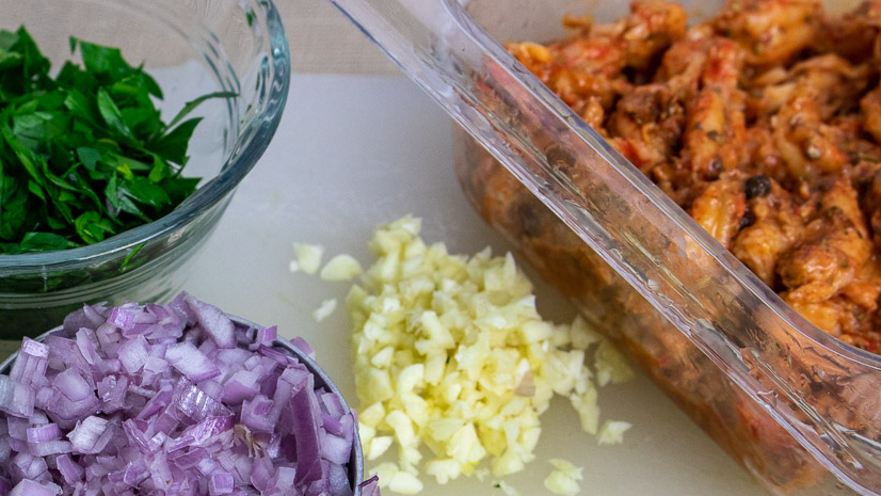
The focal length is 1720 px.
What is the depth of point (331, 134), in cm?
41.8
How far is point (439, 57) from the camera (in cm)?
35.3
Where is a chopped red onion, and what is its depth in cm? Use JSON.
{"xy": [160, 475], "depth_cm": 30.2}
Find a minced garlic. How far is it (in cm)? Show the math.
Position in the image: (463, 365)
Opposite edges: (297, 248), (580, 469)
Size in pixels = √((580 - 297)² + (469 - 248)²) = 359 px
True size ≈ 7.6 cm
Depth = focal length × true size / size in pixels = 1720 × 7.6 / 359 = 36.4 cm
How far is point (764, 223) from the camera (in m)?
0.35
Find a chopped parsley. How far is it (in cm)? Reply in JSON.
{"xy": [16, 146], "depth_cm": 35.0}
